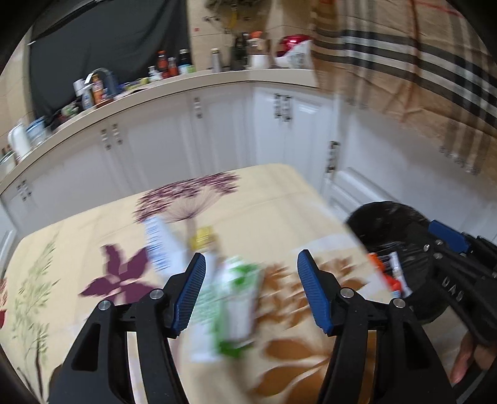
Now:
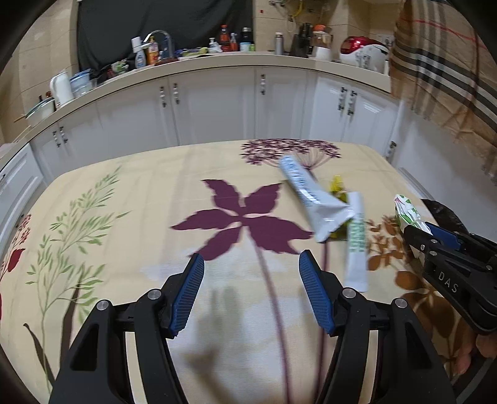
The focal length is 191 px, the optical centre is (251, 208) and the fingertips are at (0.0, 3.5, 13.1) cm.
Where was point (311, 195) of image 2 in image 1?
[164, 261]
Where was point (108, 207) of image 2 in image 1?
[49, 275]
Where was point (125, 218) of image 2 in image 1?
[57, 285]
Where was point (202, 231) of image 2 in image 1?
[97, 297]
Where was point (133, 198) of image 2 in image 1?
[62, 266]
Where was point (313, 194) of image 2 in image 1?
[166, 260]
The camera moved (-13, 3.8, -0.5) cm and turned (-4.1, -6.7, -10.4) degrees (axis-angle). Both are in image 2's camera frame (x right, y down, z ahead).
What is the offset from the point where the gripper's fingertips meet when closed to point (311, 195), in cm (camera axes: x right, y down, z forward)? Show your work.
Same point in image 1: (164, 261)
Lens distortion: too large to triangulate
Depth ≈ 17.8 cm
Right of the camera ≈ 5.8 cm
Down from the camera ≈ -1.3 cm
From the fingertips = (right, down, depth) − fingertips = (5.8, -1.3, 17.8) − (0.0, 3.5, 13.1) = (5.8, -4.8, 4.7) cm
Between the fingers? no
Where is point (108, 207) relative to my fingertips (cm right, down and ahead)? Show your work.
Same point in image 1: (49, 275)
Lens distortion: too large to triangulate
Depth ≈ 20.3 cm
Right of the camera ≈ -19.1 cm
Down from the camera ≈ -0.1 cm
From the fingertips = (right, down, depth) − fingertips = (-19.1, -0.1, 20.3) − (0.0, 3.5, 13.1) = (-19.1, -3.6, 7.2) cm
Between the fingers? no
